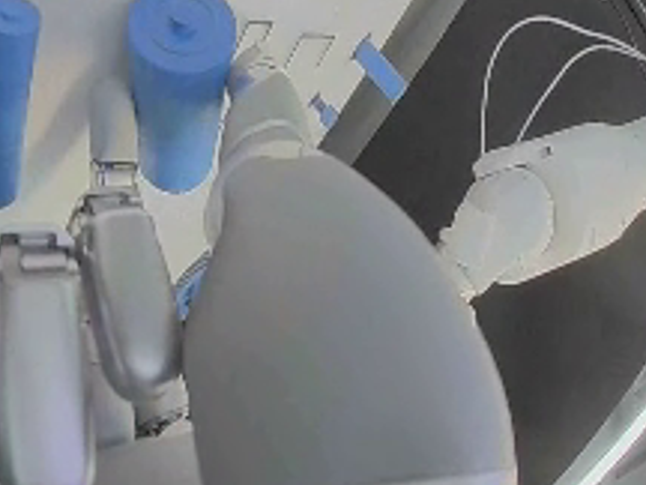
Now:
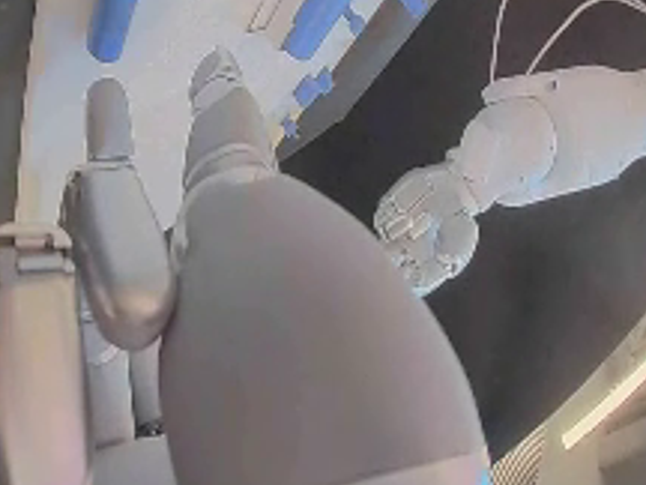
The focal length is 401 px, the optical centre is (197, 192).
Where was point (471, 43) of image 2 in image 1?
[454, 119]
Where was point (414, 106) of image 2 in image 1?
[399, 186]
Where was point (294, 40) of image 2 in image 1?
hidden
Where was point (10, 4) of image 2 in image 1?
out of view
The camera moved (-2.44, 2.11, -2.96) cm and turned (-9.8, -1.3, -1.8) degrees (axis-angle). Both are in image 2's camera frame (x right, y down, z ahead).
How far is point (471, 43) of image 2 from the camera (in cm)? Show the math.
Match in image 1: (454, 119)
Lens distortion: too large to triangulate
Depth by eye: about 65.7 cm
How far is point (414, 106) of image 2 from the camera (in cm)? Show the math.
Match in image 1: (399, 186)
Lens distortion: too large to triangulate
Depth by eye: about 78.0 cm
